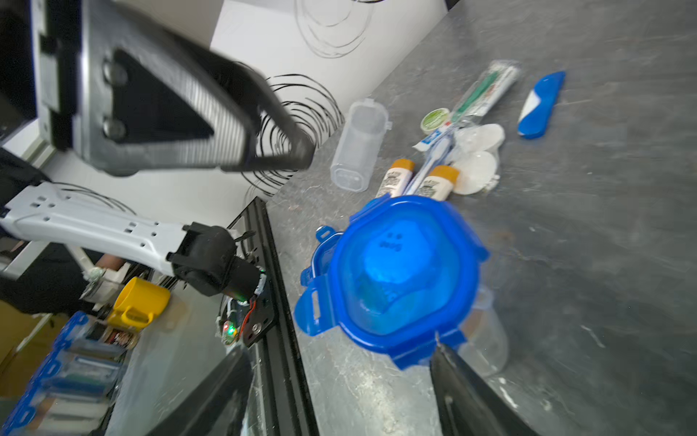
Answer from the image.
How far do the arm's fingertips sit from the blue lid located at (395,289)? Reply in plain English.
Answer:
4.3 cm away.
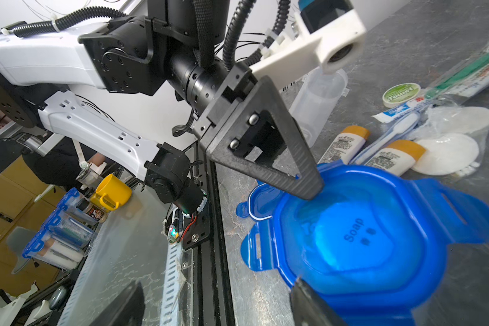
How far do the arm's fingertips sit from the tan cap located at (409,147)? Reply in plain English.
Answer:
29.4 cm away.
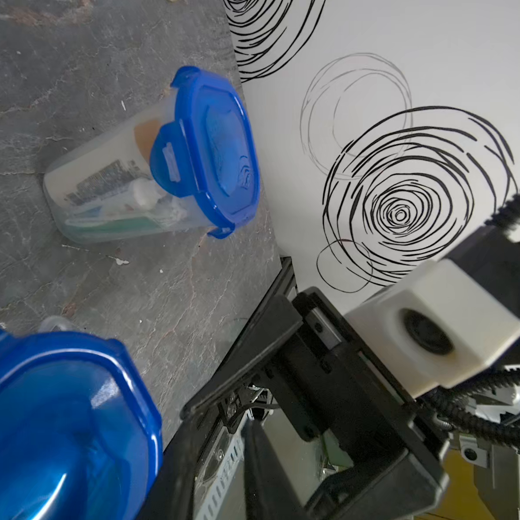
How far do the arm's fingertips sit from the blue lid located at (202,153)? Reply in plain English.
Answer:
11.5 cm away.
